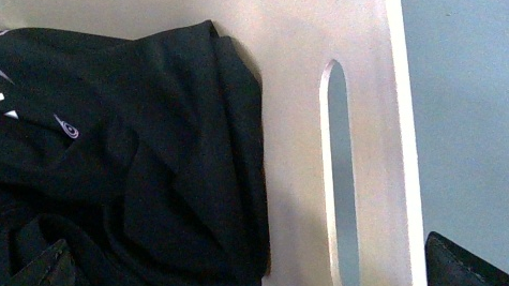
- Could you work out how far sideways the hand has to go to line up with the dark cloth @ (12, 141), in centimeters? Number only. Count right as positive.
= -12.7
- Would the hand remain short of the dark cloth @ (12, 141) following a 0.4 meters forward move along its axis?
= No
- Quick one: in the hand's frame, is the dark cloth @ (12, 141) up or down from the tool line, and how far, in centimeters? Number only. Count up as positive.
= -5.8
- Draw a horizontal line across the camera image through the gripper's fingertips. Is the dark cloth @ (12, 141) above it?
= Yes
